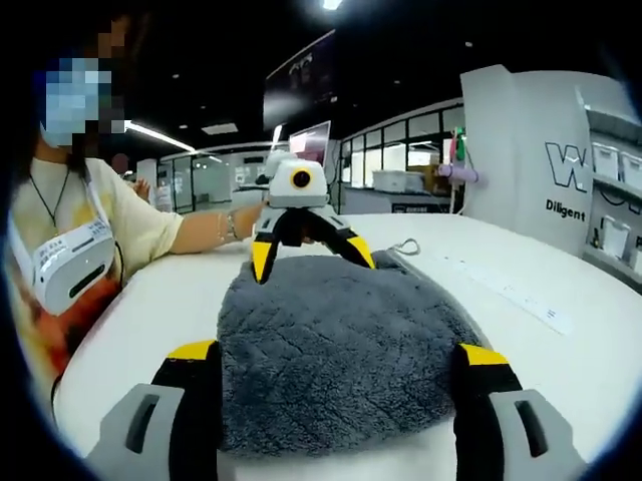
(1) Is the surface at 211,252 more distant from the camera than 0.8 m?
Solution: no
(2) The surface at 478,276 further away than the surface at 382,148?
Solution: no
(3) Next: depth of the surface at 476,206 minus depth of the surface at 458,285.
Solution: The distance from the camera to the surface at 476,206 exceeds that to the surface at 458,285 by 1.849 m.
(4) closer to camera: the surface at 486,225 or the surface at 360,342?
Solution: Of the surface at 486,225 and the surface at 360,342, the lower depth value goes to the surface at 360,342.
(5) Compute the norm of the vector from the surface at 211,252 to the surface at 360,342.
Solution: distance from the surface at 211,252 to the surface at 360,342 is roughly 0.410 m
(6) Roughly how far is the surface at 486,225 from the surface at 478,276 in the actual scene?
Solution: Straight-line distance, the surface at 486,225 to the surface at 478,276: 0.596 m.
